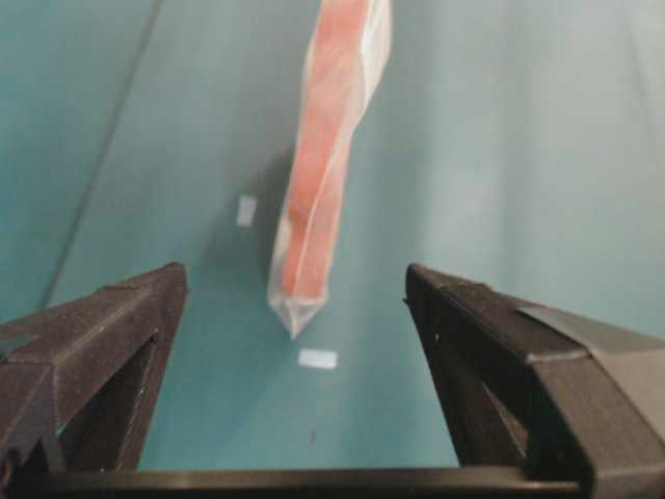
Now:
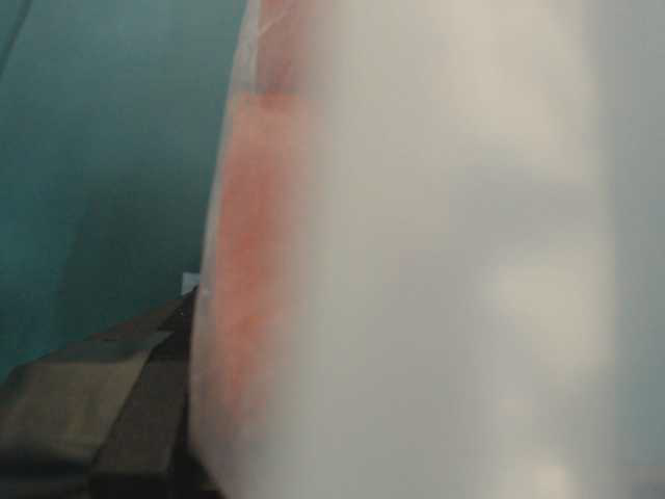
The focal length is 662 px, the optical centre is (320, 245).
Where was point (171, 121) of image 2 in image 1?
[257, 144]
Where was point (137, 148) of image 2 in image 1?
[238, 155]
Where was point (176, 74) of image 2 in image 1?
[260, 120]
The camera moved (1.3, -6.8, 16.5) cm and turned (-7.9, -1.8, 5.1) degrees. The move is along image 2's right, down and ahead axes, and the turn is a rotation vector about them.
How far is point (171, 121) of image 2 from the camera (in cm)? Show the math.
Match in image 1: (257, 144)
Lens distortion: small
Without the rotation = (257, 144) rotated by (7.9, 1.8, -5.1) degrees = (263, 54)
Parallax in x = 263 − 171 = 92 px
Pixels from centre = 263 − 320 = -57 px
Depth = (focal length × move right − pixels from centre × move ahead) / parallax = (662 × 1.3 − (-57) × 16.5) / 92 = (860.6 − (-940.5)) / 92 = 1801.1 / 92 = 19.6 cm
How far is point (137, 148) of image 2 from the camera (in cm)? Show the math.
Match in image 1: (238, 155)
Lens distortion: small
Without the rotation = (238, 155) rotated by (7.9, 1.8, -5.1) degrees = (245, 67)
Parallax in x = 245 − 137 = 108 px
Pixels from centre = 245 − 320 = -75 px
Depth = (focal length × move right − pixels from centre × move ahead) / parallax = (662 × 1.3 − (-75) × 16.5) / 108 = (860.6 − (-1237.5)) / 108 = 2098.1 / 108 = 19.4 cm
